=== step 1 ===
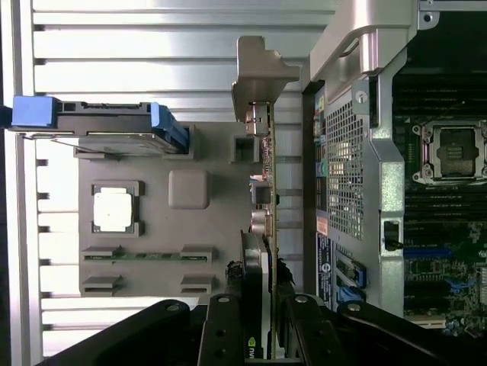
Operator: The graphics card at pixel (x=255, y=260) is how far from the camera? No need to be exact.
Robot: Approx. 13 centimetres.
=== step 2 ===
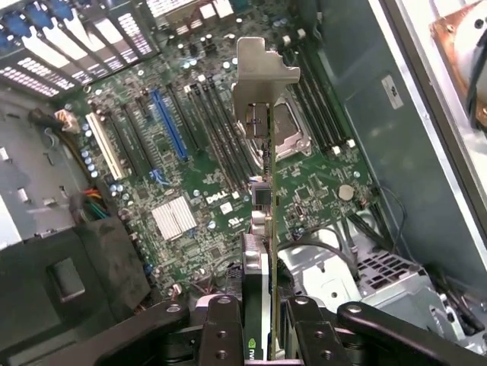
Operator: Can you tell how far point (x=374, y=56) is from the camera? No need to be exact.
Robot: Approx. 27 centimetres.
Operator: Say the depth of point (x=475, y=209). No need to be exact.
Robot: Approx. 23 centimetres.
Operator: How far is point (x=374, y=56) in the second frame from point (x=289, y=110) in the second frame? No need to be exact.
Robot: Approx. 12 centimetres.
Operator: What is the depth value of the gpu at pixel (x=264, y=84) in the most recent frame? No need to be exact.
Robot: Approx. 13 centimetres.
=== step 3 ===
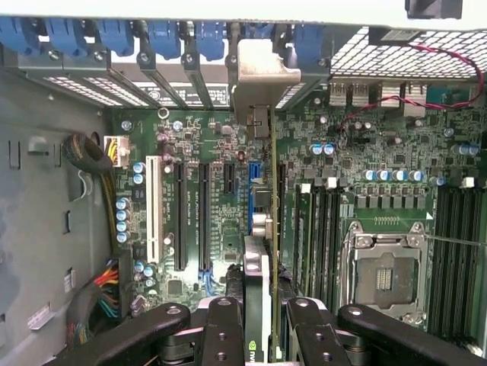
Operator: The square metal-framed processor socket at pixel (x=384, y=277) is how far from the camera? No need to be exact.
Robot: Approx. 26 centimetres.
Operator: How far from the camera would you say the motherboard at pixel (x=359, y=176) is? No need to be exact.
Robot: Approx. 25 centimetres.
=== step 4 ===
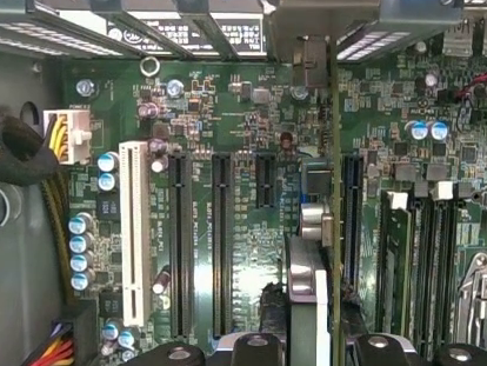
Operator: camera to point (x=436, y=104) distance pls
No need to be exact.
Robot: Approx. 21 centimetres.
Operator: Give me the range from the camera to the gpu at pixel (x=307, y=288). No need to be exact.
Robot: Approx. 14 centimetres.
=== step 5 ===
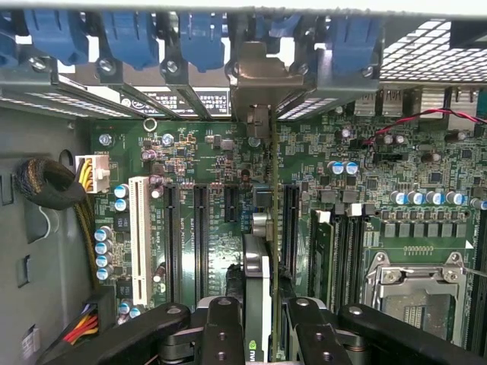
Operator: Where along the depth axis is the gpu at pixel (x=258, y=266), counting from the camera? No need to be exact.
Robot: Approx. 13 centimetres.
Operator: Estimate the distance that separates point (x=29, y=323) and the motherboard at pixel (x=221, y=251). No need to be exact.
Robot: Approx. 11 centimetres.
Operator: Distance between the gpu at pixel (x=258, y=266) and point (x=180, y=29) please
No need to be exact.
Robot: Approx. 10 centimetres.
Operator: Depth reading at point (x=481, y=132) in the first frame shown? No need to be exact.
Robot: Approx. 35 centimetres.
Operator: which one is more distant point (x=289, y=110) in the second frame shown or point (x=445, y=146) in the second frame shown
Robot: Point (x=289, y=110) in the second frame shown.
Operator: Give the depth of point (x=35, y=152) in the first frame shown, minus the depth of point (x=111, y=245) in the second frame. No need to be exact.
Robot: 6 centimetres.
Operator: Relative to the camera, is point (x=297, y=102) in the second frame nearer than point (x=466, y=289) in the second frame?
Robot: No.
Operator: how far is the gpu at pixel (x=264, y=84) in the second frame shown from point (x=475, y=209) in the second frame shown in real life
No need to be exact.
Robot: Approx. 21 centimetres.
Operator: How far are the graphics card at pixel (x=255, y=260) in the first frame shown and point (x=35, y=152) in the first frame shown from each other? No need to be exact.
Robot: Approx. 35 centimetres.
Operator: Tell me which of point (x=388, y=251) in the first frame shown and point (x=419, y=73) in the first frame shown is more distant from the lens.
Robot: Point (x=419, y=73) in the first frame shown.
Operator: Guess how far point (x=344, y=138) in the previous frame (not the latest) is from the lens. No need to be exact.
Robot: Approx. 22 centimetres.
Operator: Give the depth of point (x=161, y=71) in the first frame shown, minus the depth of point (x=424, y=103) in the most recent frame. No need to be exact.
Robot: 19 centimetres.
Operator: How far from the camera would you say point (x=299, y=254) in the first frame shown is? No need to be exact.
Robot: Approx. 37 centimetres.
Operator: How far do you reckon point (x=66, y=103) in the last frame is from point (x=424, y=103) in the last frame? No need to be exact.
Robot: Approx. 19 centimetres.
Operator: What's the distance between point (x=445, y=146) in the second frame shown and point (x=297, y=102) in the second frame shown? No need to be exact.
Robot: Approx. 19 centimetres.
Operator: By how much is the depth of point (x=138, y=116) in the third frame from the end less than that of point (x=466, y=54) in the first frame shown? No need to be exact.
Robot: 5 centimetres.
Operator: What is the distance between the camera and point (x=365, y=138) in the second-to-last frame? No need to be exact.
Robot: Approx. 22 centimetres.
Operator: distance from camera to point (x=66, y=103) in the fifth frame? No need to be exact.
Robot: Approx. 13 centimetres.
